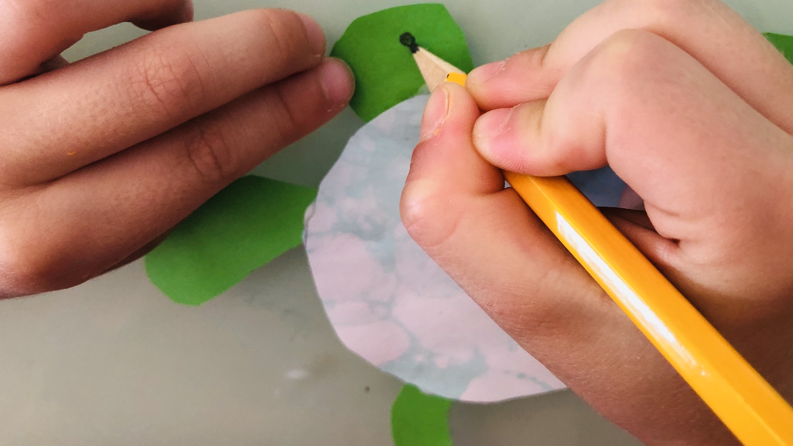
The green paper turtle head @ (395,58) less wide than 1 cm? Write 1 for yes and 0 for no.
0

